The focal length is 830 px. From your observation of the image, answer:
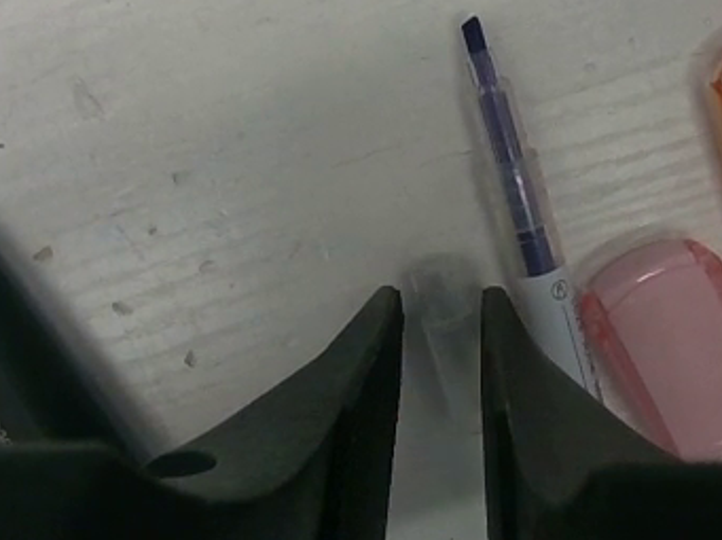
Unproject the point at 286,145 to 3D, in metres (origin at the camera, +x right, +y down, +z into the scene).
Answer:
(-0.013, -0.022, 0.146)

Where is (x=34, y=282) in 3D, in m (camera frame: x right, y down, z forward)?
(-0.057, 0.002, 0.156)

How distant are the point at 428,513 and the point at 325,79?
0.086 metres

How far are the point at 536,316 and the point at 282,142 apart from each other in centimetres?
5.5

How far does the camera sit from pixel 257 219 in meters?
0.151

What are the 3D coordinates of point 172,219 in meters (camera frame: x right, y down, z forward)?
(-0.033, -0.009, 0.151)

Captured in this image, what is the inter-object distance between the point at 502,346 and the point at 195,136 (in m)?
0.066

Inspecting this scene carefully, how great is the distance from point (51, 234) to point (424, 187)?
66mm

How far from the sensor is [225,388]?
0.160 m

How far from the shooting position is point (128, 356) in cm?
16.0

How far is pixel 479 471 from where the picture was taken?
0.163m

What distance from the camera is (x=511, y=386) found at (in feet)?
0.328

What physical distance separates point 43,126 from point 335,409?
0.279 ft

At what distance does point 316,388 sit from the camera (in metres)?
0.103

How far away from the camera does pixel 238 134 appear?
0.146 meters

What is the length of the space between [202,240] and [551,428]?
86 millimetres

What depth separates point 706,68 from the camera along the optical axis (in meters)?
0.137

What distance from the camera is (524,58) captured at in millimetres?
139
